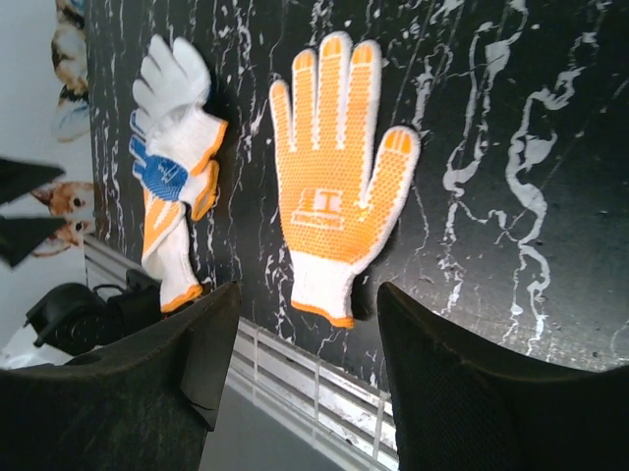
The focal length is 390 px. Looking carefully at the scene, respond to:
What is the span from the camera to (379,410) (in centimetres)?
32.3

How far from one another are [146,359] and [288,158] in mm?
291

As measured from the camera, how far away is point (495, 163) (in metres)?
0.238

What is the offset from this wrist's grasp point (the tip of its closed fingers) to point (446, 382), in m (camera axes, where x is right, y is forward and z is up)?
(0.028, -0.076, -0.008)

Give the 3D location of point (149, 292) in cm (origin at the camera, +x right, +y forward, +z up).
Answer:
(-23.4, 54.3, -7.5)

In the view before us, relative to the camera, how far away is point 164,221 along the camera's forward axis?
49.7cm

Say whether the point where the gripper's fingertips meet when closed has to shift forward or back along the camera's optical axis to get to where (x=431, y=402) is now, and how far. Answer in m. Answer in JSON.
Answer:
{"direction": "back", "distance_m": 0.067}

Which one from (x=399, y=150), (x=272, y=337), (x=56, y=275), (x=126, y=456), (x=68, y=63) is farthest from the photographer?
(x=56, y=275)

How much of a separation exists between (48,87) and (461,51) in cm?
72.1

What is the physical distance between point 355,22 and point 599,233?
0.221 m

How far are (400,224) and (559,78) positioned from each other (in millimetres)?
131

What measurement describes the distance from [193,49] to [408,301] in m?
0.418

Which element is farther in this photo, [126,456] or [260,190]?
[260,190]

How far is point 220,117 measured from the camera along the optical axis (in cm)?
41.8

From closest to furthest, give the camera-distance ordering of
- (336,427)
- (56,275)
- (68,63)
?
1. (336,427)
2. (68,63)
3. (56,275)

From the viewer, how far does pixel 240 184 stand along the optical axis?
0.409 metres

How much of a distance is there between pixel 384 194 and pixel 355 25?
13.2cm

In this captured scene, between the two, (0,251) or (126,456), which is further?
(0,251)

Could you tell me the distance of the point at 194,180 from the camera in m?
0.450

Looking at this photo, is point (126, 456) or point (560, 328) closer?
point (126, 456)

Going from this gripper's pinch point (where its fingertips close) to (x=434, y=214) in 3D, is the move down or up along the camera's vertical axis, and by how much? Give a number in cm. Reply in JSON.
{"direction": "up", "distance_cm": 3.7}

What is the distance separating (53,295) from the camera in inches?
18.50

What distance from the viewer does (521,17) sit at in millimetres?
218

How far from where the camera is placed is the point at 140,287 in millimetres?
587

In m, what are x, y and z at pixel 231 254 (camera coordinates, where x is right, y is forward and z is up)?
(-0.095, 0.436, -0.017)

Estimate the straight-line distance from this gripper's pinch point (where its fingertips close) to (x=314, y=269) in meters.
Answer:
0.186

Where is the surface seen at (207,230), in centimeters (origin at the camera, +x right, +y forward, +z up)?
(-12.9, 46.2, 1.2)
